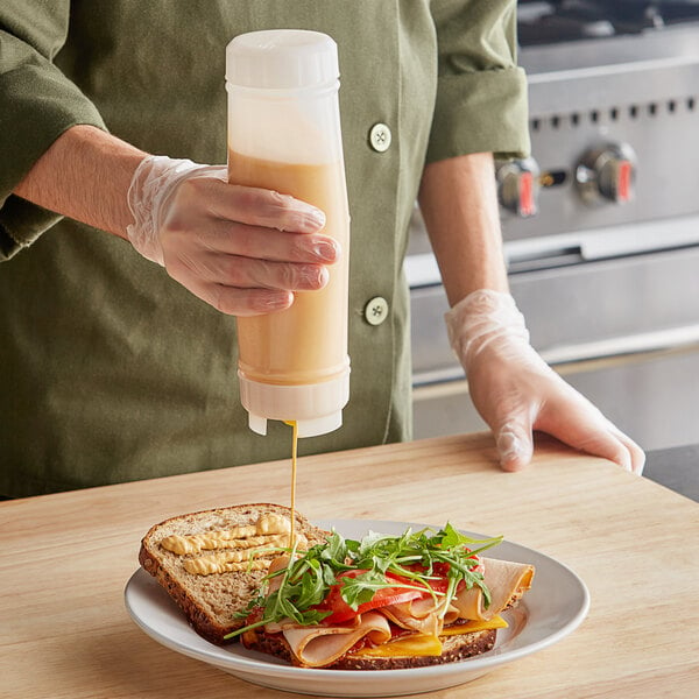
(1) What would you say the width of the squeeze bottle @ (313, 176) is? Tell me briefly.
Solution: That'd be about 69 mm.
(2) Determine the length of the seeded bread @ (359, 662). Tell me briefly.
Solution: Best guess, 143 mm.
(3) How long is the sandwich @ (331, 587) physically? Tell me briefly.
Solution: Probably 220 mm.
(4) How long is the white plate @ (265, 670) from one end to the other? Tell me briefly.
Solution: Roughly 250 mm.
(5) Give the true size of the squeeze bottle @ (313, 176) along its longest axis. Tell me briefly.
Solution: 232 mm end to end.
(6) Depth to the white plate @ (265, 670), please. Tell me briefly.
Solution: Close to 1085 mm.
